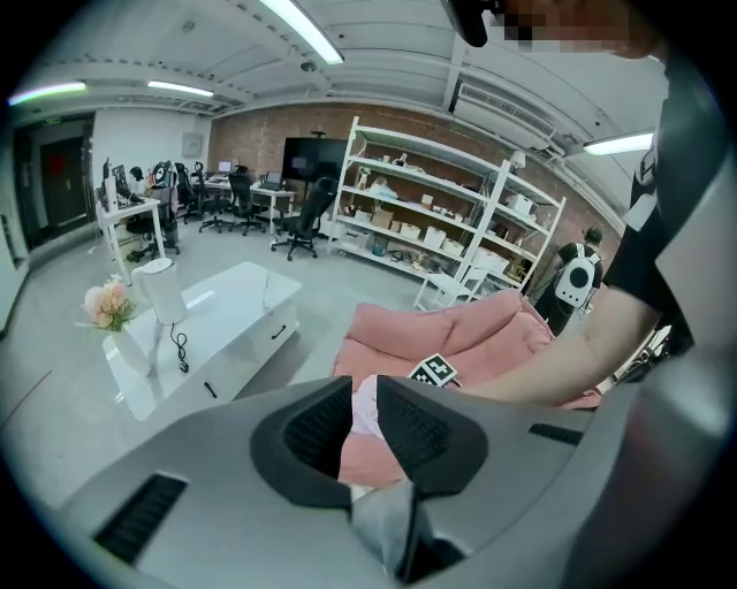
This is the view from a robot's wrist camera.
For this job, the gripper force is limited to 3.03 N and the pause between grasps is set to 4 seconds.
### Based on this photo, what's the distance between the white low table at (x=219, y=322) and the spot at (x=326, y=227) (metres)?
About 3.04 meters

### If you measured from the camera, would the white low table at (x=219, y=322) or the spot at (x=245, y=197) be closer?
The white low table at (x=219, y=322)

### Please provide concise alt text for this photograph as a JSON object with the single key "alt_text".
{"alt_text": "Wide-angle gripper view of an office with a pink sofa, a glossy white low table and white shelving against a brick wall."}

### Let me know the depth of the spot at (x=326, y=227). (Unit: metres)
About 3.34 meters

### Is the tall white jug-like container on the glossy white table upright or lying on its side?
The container is standing upright.

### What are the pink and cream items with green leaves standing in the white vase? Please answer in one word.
Flowers

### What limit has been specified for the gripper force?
It is 3.03 N.

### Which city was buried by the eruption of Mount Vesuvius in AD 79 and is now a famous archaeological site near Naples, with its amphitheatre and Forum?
The city was Pompeii.

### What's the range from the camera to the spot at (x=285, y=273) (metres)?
About 2.02 meters

